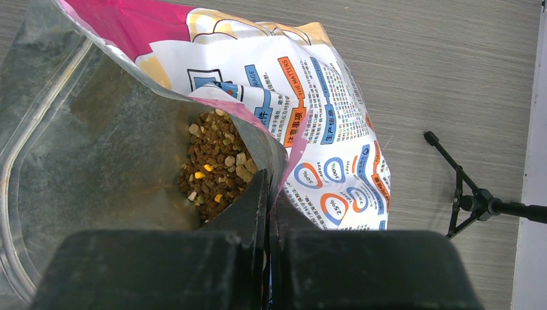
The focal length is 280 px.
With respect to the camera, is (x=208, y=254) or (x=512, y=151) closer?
(x=208, y=254)

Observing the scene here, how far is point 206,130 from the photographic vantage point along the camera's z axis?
0.883 ft

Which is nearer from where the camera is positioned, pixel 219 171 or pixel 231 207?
pixel 231 207

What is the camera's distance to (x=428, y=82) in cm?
43.5

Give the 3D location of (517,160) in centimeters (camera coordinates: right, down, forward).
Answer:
(39.5, 0.7, 44.9)

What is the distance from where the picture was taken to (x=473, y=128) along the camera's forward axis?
1.449ft

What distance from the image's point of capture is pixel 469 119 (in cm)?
44.1

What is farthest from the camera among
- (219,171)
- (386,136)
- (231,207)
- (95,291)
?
(386,136)

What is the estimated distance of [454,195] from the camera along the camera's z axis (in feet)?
1.43

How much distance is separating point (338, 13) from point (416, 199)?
308 mm

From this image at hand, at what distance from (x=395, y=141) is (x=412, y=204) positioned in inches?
3.96

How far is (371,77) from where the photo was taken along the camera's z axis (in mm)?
425

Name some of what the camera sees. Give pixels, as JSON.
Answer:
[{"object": "bag", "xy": [309, 97]}, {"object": "kibble", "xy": [216, 168]}]

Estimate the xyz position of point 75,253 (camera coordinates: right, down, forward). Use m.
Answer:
(-0.024, 0.012, 0.033)

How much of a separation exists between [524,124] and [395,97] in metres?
0.23

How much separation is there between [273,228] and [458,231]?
41.2 centimetres

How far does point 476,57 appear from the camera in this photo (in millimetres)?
446

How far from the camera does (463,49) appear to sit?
44.4 centimetres
